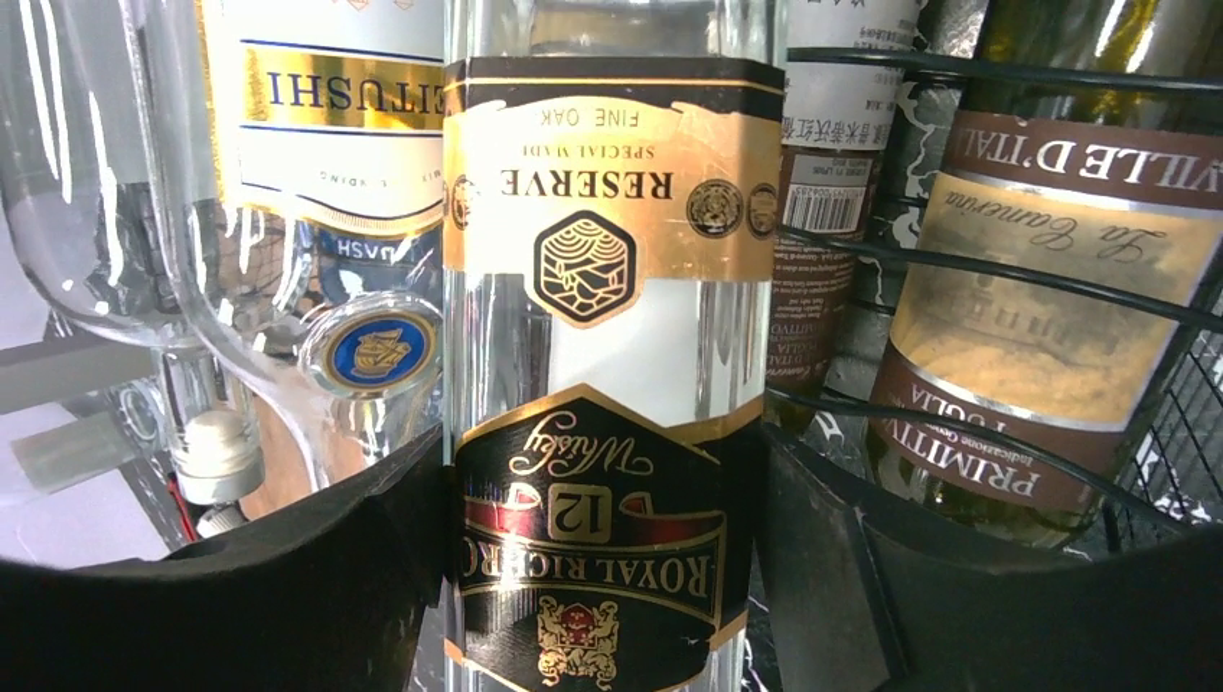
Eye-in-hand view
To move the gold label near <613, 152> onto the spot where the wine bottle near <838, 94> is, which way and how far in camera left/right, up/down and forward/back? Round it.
6 centimeters to the right, 4 centimeters up, 7 centimeters forward.
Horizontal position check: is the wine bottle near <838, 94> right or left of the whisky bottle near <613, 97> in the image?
Right.
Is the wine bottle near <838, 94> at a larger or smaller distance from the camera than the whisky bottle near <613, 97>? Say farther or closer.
Farther.
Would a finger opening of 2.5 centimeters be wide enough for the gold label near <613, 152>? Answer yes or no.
No.
